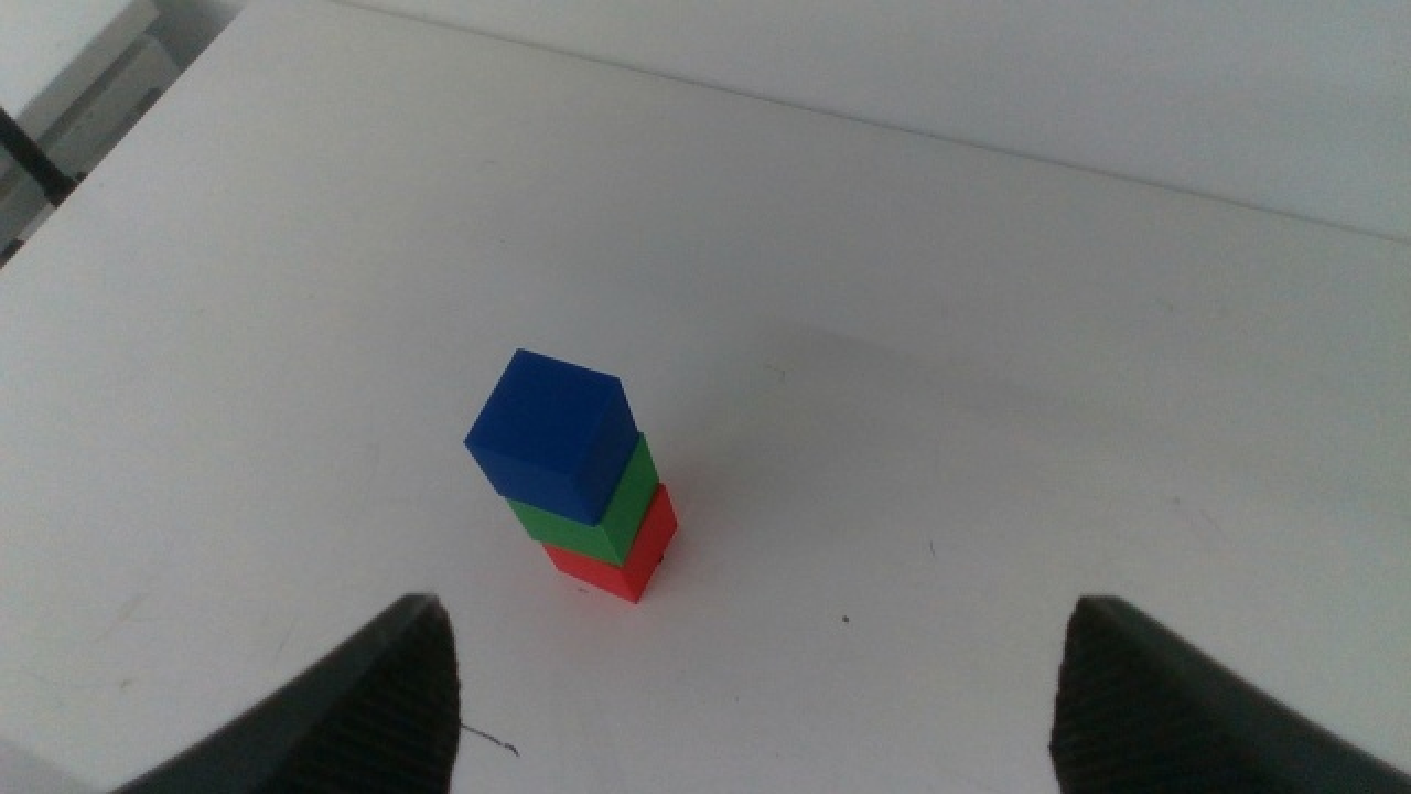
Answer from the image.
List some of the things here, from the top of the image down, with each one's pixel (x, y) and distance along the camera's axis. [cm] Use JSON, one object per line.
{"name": "blue cube", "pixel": [552, 435], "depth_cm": 41.0}
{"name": "green cube", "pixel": [611, 539], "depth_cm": 45.4}
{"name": "red cube", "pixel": [629, 581], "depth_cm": 49.9}

